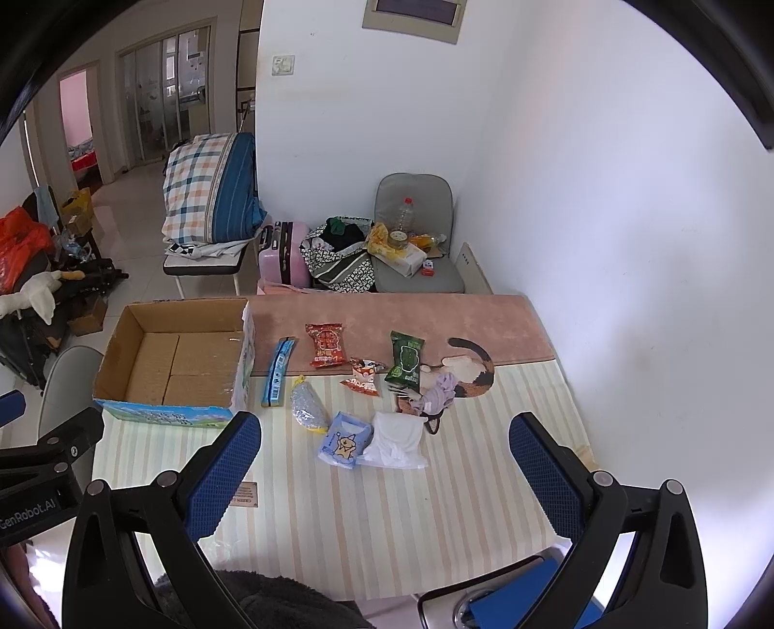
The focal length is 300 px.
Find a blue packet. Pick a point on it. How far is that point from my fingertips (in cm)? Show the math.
Where the fingertips would meet: pixel (386, 410), depth ≈ 12.9 cm
Blue packet: pixel (348, 435), depth ≈ 51.3 cm
Forward = object depth − fingertip depth = 51.3 − 12.9 = 38.4 cm
Right of the fingertips ≈ -6.6 cm
Down from the fingertips ≈ 15.7 cm
Distance = √(forward² + right² + down²) = √(38.4² + (-6.6)² + 15.7²) = 42.0 cm
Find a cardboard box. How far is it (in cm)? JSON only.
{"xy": [178, 361], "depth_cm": 55.2}
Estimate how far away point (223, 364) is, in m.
0.572
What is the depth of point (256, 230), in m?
1.226
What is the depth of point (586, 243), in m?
0.615
